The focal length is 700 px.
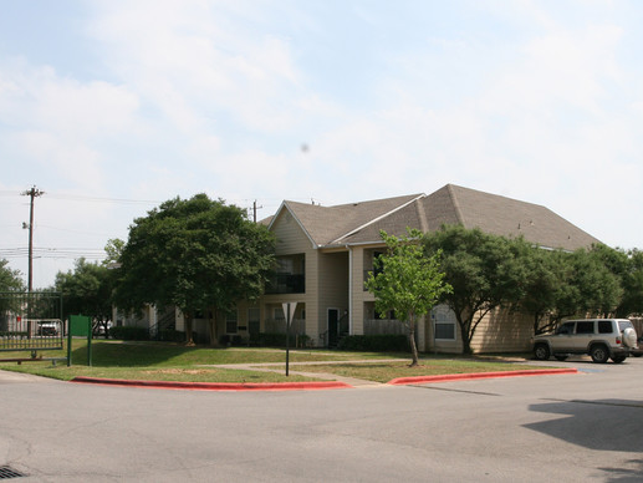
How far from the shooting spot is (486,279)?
97.8 feet

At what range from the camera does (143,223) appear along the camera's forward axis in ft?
132

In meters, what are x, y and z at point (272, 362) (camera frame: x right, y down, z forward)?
(-1.97, 4.93, 28.35)

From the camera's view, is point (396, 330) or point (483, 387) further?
point (396, 330)

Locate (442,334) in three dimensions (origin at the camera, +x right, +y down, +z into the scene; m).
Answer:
(6.06, 4.65, 34.77)

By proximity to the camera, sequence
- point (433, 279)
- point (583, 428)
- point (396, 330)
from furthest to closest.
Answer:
point (396, 330)
point (433, 279)
point (583, 428)

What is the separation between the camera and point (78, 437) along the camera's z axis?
32.0 feet

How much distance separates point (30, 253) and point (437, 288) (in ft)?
121

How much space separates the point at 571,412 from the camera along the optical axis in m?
13.4

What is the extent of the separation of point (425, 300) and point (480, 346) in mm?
11949

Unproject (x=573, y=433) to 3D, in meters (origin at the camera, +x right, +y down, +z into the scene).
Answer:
(3.95, 3.01, 10.77)

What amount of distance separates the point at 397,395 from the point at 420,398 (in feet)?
2.97

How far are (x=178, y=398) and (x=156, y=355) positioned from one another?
77.8 feet

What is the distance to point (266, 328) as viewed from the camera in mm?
42084

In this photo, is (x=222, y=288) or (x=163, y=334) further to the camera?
(x=163, y=334)

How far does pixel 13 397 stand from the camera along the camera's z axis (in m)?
14.3

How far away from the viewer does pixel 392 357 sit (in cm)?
2983

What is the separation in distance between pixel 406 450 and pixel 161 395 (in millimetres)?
7800

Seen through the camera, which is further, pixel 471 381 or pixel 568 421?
pixel 471 381

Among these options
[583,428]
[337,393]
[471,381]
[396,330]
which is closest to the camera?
[583,428]

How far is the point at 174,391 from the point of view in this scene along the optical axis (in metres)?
16.5

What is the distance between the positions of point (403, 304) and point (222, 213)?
16.6 meters

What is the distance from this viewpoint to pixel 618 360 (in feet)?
99.3
